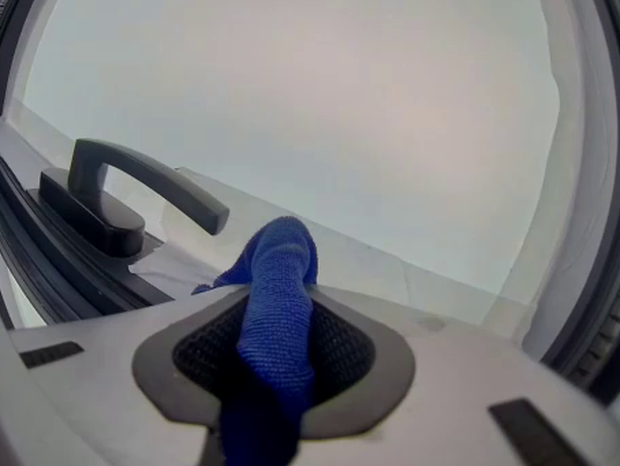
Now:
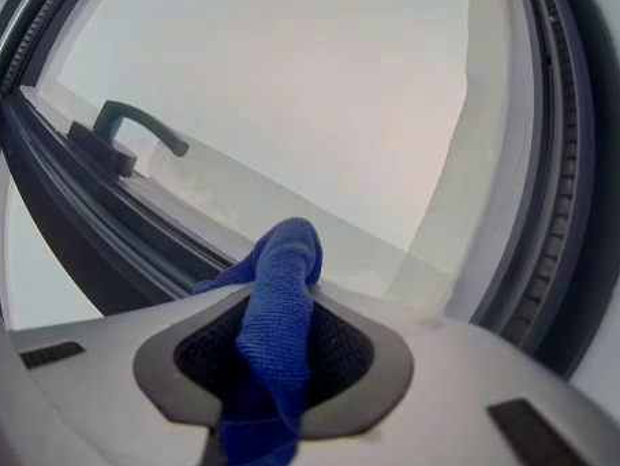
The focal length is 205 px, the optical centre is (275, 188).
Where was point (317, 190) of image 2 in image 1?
[417, 247]
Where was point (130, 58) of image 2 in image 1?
[101, 61]
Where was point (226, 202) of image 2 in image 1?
hidden
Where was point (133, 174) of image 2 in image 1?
[143, 245]
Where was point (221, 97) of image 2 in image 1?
[259, 113]
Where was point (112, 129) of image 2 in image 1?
[97, 180]
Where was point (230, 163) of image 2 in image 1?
hidden
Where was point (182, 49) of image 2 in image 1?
[176, 37]
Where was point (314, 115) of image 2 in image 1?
[412, 139]
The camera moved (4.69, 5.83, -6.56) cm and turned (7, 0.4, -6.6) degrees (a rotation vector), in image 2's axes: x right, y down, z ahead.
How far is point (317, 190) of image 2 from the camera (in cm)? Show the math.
Same point in image 1: (417, 247)
Lens distortion: too large to triangulate
Depth ~ 17.2 cm
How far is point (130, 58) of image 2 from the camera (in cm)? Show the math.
Same point in image 1: (101, 61)
Lens distortion: too large to triangulate
Depth ~ 22.1 cm
